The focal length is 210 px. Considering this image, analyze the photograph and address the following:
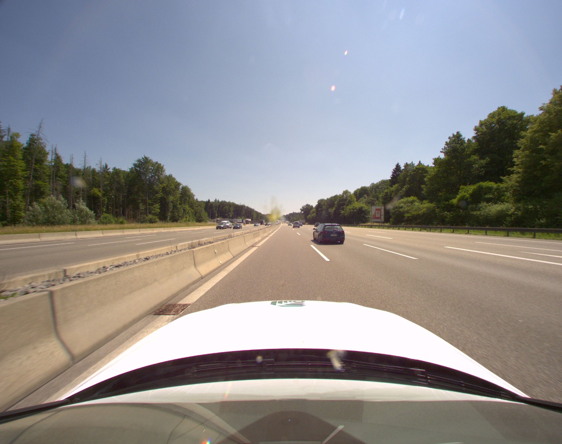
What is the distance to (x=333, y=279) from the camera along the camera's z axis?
5629 millimetres

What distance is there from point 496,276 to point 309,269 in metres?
4.98

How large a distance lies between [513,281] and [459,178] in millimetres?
41579

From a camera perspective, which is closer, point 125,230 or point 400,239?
point 400,239

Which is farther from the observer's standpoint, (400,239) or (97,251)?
(400,239)

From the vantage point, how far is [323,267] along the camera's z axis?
7196mm

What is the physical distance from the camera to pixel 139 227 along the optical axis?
139 ft

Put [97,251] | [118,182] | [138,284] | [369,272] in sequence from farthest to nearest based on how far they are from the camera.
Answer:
[118,182]
[97,251]
[369,272]
[138,284]

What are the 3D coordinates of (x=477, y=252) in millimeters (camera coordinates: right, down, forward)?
(9015, 1447, 9868)

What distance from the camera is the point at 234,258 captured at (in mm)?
9253

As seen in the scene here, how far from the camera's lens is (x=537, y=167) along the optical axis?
72.7 feet

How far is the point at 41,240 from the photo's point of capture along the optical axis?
20.8 metres

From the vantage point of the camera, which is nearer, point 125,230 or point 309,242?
point 309,242

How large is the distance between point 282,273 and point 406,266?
4176 millimetres

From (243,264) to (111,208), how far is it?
316 feet

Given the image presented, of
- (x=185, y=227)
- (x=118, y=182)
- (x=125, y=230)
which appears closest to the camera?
(x=125, y=230)

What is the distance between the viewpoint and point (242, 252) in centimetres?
1099

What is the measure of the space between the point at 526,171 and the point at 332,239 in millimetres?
27356

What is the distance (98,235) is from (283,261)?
100 ft

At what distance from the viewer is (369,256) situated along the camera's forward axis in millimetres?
9194

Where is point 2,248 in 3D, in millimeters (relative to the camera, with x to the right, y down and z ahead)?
(-21627, 2063, 16083)

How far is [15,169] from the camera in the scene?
40.3 m

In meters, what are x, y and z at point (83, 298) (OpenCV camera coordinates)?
(-2.55, 0.97, 2.67)
